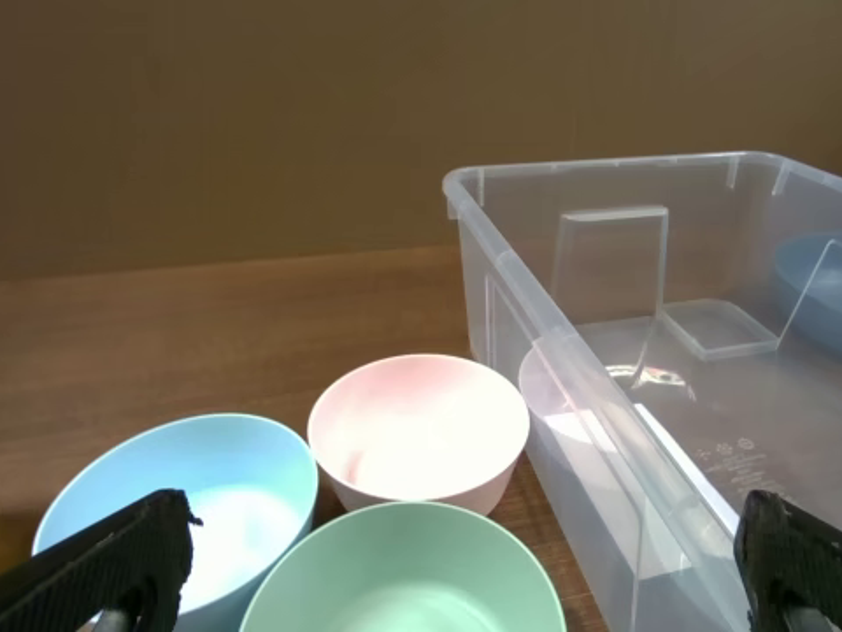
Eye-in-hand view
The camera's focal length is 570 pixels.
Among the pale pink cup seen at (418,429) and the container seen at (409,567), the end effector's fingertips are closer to the container.
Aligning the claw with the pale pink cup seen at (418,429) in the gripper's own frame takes 3.1cm left and 14.8cm down.
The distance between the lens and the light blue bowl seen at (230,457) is 31.3cm.
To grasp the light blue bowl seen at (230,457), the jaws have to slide left.
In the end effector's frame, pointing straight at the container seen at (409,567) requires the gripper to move down.
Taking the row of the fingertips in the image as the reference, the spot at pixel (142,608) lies below it.
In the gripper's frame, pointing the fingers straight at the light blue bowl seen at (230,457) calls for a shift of 13.1cm left and 13.5cm down.
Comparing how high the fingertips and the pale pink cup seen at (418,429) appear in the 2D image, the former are lower.
